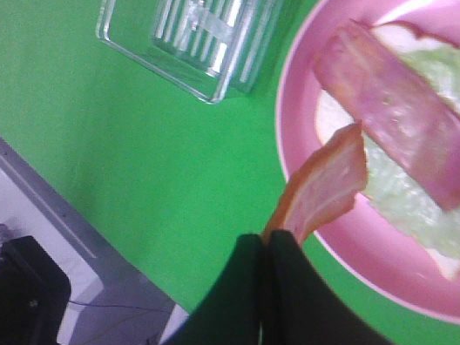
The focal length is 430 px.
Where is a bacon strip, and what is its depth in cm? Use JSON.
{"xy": [438, 149], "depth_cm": 23.8}
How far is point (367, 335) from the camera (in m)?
0.071
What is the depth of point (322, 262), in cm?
31.8
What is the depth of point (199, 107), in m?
0.370
